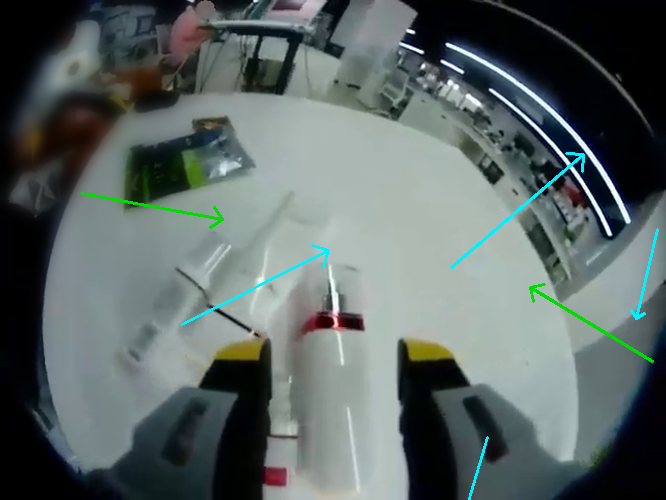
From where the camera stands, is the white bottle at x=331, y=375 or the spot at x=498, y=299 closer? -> The white bottle at x=331, y=375.
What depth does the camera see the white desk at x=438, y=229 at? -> Approximately 31.0 cm.
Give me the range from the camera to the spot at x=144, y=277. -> I'd say 12.6 cm.
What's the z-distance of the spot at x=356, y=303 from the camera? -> About 14.5 cm from the camera.
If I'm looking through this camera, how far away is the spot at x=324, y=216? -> It's about 23.3 cm away.
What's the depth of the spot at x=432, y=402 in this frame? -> I'd estimate 5.4 cm.
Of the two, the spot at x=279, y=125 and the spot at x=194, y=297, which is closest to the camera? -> The spot at x=194, y=297.
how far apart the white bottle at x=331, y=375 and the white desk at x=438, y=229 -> The distance is about 27.8 cm.
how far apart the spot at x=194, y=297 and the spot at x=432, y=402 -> It's about 13.3 cm.
